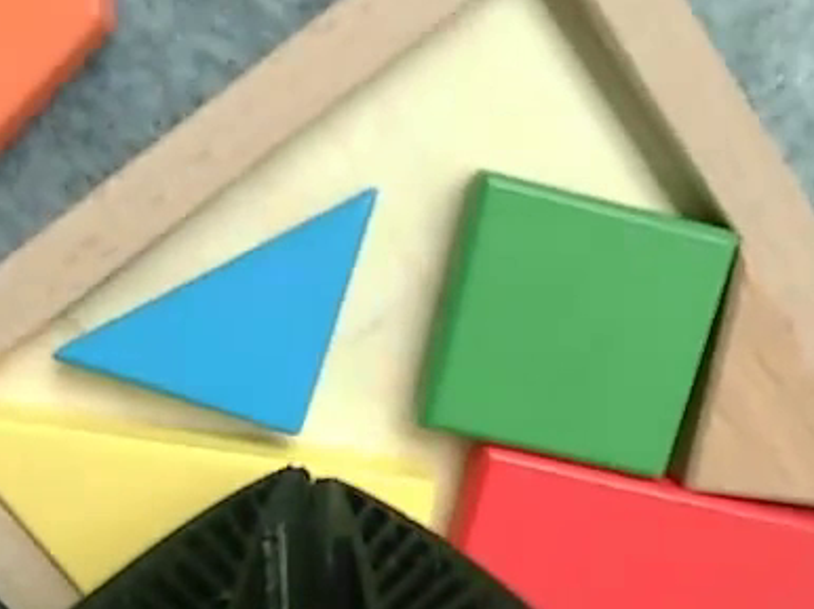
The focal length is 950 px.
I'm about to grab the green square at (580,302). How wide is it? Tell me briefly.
About 3.5 cm across.
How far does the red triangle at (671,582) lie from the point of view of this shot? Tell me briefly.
The camera is 13.4 cm from the red triangle at (671,582).
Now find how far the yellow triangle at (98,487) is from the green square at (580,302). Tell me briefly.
The distance is about 6.9 cm.
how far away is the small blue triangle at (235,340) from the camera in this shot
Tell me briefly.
12.6 cm from the camera.
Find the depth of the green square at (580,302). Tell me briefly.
12.4 cm from the camera.
